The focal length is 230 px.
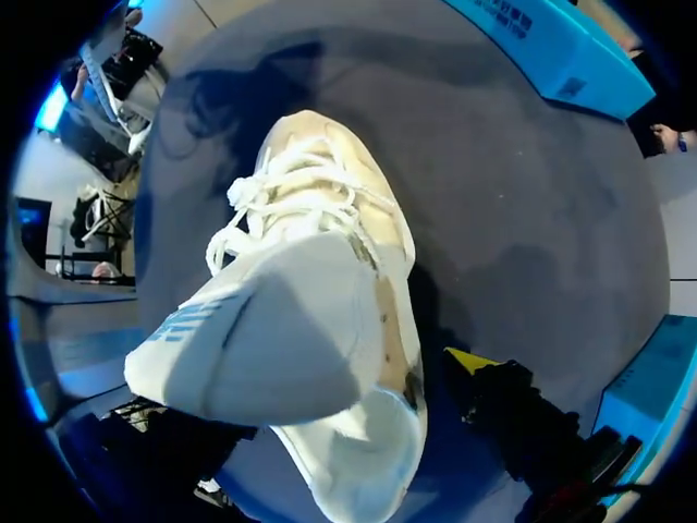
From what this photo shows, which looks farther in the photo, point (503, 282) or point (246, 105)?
point (246, 105)

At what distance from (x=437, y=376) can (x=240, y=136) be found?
325mm

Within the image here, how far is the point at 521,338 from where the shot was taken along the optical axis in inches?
6.65

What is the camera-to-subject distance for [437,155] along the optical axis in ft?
0.599

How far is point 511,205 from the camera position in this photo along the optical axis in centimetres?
17.4

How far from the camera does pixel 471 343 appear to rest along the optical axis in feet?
0.574

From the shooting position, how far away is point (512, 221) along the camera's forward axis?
17.3 centimetres

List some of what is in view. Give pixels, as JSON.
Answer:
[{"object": "shoe", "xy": [328, 218]}, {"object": "raised tongue", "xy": [263, 339]}]

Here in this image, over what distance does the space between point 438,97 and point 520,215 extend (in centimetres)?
14.7

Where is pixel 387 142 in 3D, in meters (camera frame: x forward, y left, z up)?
(0.188, -0.022, 0.116)

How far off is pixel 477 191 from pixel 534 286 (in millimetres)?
102

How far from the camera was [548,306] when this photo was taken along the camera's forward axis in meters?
0.166

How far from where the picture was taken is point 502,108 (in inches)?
6.88

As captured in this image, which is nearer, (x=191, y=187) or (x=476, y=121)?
(x=476, y=121)

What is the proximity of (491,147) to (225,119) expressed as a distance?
0.316 m

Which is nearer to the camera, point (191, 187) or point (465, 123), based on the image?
point (465, 123)

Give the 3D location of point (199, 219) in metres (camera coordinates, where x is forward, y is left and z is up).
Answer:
(0.208, 0.186, 0.055)

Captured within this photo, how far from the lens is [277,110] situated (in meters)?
0.203
